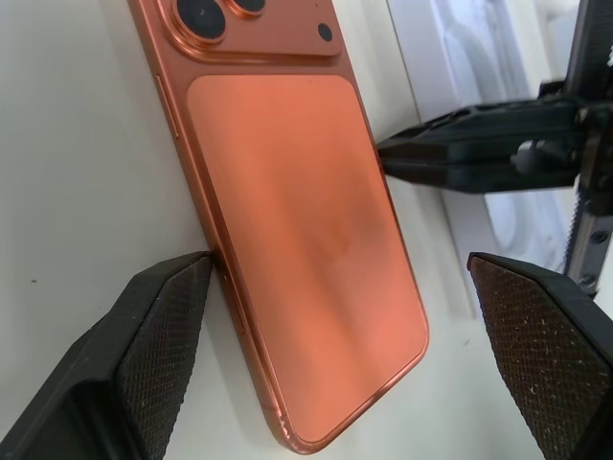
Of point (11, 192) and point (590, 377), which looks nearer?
point (590, 377)

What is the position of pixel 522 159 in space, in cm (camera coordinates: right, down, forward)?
(7.8, -2.6, 13.5)

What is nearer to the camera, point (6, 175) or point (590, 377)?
point (590, 377)

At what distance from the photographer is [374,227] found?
129 mm

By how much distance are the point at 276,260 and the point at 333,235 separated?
2.3 cm

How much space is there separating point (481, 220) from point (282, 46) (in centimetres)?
12.3

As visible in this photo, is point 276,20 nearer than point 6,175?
No

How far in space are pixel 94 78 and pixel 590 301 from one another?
11.6 centimetres

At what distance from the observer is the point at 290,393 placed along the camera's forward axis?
0.10 m

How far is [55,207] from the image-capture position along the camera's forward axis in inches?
3.25

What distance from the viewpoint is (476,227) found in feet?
0.59

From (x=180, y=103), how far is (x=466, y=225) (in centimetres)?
14.4

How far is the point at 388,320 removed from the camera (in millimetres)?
125

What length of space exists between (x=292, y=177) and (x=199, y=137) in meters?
0.03

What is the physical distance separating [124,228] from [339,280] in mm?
61

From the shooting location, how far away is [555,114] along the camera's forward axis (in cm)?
13.0

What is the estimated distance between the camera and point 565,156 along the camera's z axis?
134 millimetres

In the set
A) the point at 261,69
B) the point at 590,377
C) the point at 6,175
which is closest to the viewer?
the point at 590,377

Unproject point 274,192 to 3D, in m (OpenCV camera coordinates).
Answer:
(-0.009, -0.011, 0.104)

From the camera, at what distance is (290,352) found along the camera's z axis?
100 millimetres

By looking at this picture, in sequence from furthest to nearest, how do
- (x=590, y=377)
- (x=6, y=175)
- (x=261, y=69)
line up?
1. (x=261, y=69)
2. (x=6, y=175)
3. (x=590, y=377)

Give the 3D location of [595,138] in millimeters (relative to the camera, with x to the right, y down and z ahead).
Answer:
(97, -31, 126)

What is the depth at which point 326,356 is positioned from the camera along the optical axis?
107 millimetres
